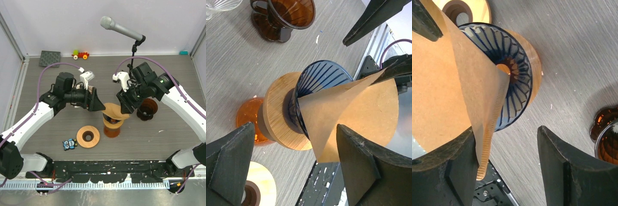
[request] How far ahead of the fingertips is the coffee filter at (355, 112), measured along the gripper's pointing direction? (in cm)
[reply] 2.0cm
[request] Ignoring left-right and up-down, how far ahead of the fingers along the gripper's axis is the dripper at (322, 80)? (in cm)
[reply] 8.2cm
[request] hand lined up w/ the coffee filter at (355, 112) to within 2cm?
[reply] No
[request] Is the closest approach of the TCP's axis to the dripper at (322, 80) within 2.3cm?
[reply] No
